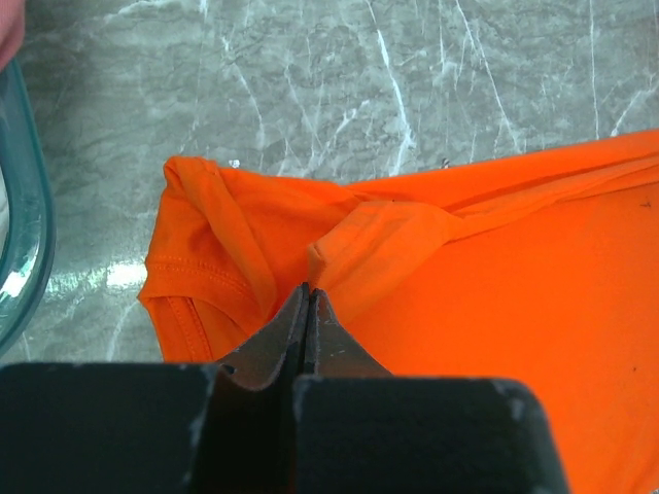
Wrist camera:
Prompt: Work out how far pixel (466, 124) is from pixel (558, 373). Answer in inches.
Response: ~9.5 inches.

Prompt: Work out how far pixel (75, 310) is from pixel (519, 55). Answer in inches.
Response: ~17.2 inches.

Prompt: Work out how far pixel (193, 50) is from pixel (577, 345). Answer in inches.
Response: ~16.2 inches.

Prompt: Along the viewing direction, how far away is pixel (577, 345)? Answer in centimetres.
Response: ~37.5 centimetres.

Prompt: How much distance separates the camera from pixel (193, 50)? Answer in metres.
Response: ~0.278 metres.

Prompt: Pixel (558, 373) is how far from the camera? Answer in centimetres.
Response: ~36.3 centimetres.

